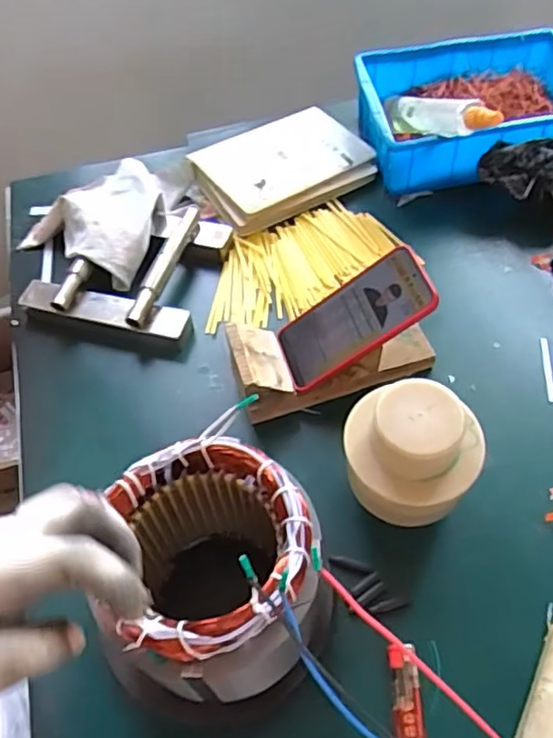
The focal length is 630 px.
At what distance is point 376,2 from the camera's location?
142.6 cm

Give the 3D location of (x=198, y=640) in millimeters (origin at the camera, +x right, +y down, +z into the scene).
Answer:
(-45, 156, 361)

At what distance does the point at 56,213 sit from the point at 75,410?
0.24m

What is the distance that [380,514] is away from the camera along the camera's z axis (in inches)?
20.69

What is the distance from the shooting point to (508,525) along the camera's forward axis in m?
0.56

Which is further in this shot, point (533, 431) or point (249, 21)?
point (249, 21)

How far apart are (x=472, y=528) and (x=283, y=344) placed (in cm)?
25.5

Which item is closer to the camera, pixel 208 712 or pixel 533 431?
pixel 208 712

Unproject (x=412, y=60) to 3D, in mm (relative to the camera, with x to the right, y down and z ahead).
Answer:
(182, -413, 859)

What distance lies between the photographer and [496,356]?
668 millimetres

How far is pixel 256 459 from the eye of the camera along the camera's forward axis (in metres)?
0.42

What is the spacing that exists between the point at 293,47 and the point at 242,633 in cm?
138.1

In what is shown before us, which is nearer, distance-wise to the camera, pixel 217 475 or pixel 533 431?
pixel 217 475

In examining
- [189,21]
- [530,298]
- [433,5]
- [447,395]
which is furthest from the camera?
[433,5]

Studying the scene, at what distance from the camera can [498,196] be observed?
0.78m

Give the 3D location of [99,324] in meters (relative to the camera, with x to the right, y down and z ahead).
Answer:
(-0.193, -0.049, 0.691)

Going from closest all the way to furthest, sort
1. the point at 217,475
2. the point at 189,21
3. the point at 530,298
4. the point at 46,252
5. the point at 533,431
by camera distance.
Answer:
the point at 217,475 → the point at 533,431 → the point at 530,298 → the point at 46,252 → the point at 189,21

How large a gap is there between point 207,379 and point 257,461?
10.31 inches

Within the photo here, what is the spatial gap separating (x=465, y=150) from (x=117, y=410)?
0.51m

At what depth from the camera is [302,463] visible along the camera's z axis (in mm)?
618

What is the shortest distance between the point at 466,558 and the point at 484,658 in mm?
80

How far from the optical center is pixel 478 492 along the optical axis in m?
0.58

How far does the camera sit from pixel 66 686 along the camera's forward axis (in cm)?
50.6
